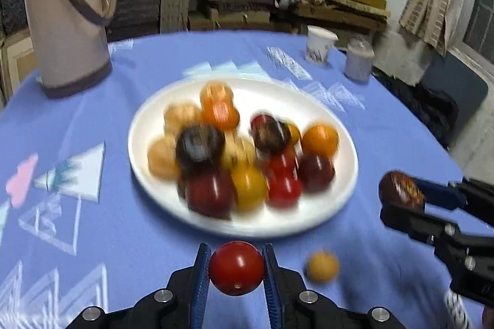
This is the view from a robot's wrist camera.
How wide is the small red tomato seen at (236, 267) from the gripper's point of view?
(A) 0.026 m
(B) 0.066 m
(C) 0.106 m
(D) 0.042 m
A
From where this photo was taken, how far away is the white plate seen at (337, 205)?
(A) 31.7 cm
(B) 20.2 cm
B
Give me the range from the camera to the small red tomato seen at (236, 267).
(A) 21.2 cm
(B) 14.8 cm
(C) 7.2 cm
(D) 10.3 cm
D
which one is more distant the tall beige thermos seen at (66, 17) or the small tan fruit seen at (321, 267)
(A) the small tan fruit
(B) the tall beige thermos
B
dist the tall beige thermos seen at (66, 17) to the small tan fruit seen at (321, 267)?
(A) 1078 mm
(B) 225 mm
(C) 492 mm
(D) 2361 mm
C
